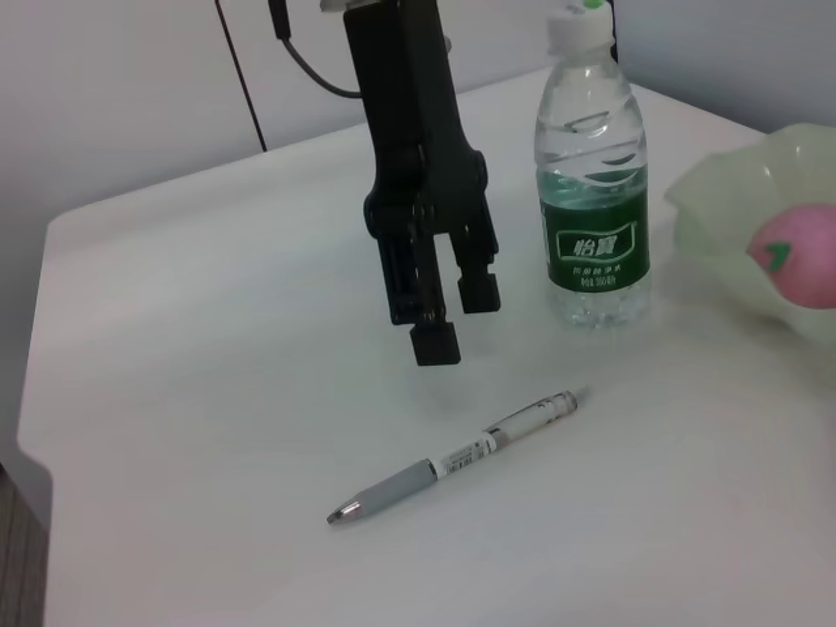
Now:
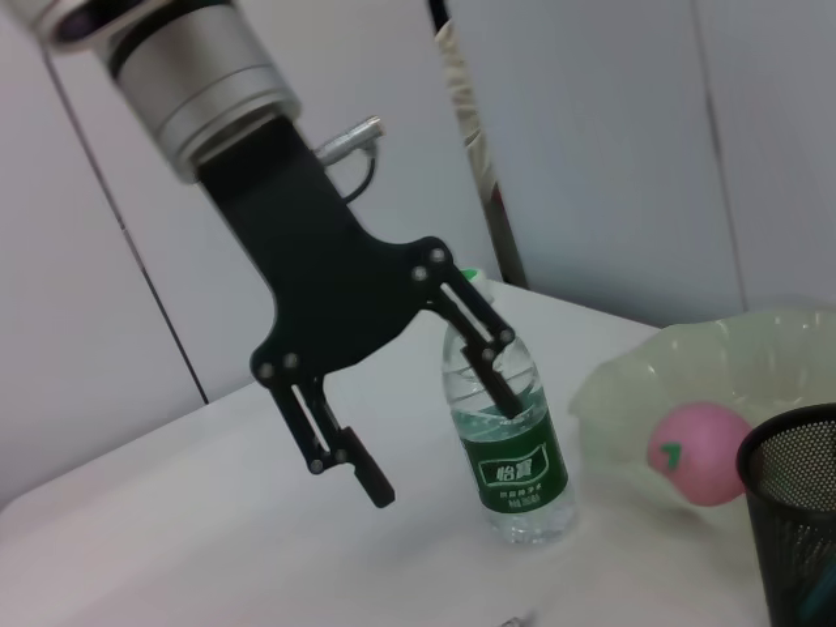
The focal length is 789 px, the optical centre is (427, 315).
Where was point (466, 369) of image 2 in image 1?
[565, 126]
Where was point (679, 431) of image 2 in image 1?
[792, 230]
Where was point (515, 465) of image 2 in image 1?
[597, 240]
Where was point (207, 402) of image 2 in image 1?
[265, 150]
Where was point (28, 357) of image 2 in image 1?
[86, 68]
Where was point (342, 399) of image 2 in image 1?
hidden
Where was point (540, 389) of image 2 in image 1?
[642, 165]
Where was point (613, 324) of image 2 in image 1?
[720, 125]
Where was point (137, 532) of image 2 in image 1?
[186, 262]
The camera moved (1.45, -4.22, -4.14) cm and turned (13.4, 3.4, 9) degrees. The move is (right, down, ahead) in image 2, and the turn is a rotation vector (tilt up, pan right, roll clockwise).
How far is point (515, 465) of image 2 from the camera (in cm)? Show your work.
Match in image 1: (597, 240)
Lens distortion: small
Without the rotation = (597, 240) rotated by (-13.4, -3.4, -9) degrees = (550, 403)
Disparity in y = 403 - 465 = -62 px
Pixels from centre = 403 - 315 = 88 px
Depth = (focal length * move down - pixels from centre * move ahead) / disparity = (789 * (-4.22) - 88 * (-4.14)) / (-62) = (-3329.58 - (-364.32)) / (-62) = -2965.26 / (-62) = 47.8 cm
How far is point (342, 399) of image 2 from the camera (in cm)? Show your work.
Match in image 1: hidden, so can't triangulate
Depth ≈ 80.1 cm
